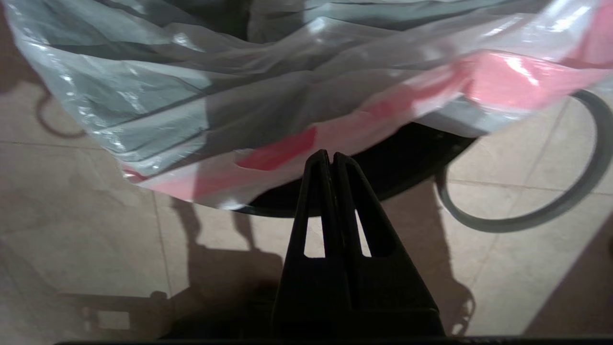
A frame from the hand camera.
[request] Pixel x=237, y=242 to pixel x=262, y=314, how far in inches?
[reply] 5.3 inches
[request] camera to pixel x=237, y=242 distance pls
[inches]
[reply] 22.3 inches
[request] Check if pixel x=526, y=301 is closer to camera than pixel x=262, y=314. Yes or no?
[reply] No
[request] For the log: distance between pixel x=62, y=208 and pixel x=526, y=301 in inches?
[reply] 36.2 inches
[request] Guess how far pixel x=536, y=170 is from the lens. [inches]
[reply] 19.3 inches
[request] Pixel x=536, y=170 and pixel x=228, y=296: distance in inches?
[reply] 23.9 inches
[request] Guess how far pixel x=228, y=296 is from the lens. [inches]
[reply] 25.1 inches
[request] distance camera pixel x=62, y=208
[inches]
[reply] 20.9 inches
